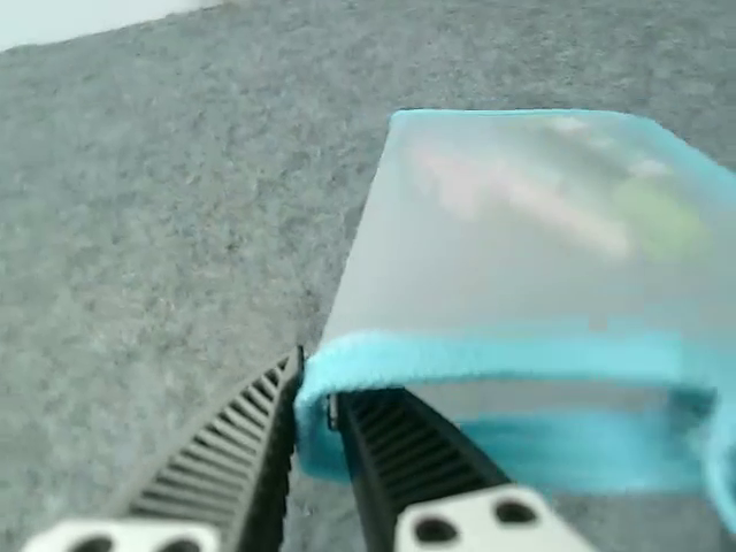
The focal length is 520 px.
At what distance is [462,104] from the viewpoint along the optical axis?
279mm

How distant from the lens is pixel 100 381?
0.209 m

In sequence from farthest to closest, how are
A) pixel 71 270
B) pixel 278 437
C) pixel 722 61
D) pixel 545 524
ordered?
pixel 722 61 → pixel 71 270 → pixel 278 437 → pixel 545 524

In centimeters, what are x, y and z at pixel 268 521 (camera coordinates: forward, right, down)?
(8.9, -1.7, 4.1)

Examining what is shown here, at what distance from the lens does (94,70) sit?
0.312 metres

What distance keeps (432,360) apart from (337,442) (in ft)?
0.103

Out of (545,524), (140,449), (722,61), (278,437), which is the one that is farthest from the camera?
(722,61)

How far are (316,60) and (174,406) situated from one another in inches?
8.26

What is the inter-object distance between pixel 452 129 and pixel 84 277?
0.184m

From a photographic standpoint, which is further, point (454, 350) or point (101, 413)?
point (101, 413)

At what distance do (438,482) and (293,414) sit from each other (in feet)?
0.132

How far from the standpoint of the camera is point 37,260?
241 mm

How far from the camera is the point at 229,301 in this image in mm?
225

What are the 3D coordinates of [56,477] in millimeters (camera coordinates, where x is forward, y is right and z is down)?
(191, -114, 73)

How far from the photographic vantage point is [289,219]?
9.65 inches

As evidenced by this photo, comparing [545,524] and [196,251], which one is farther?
[196,251]

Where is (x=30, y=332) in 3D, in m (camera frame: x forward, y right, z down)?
(0.222, -0.144, 0.023)

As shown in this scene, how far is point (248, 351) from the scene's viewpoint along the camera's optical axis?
0.213 meters

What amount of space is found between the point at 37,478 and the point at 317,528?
0.106 metres

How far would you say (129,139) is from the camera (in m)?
0.279

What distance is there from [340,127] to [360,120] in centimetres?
1.1

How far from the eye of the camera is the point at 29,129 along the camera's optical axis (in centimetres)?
28.8

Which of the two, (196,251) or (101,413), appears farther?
(196,251)
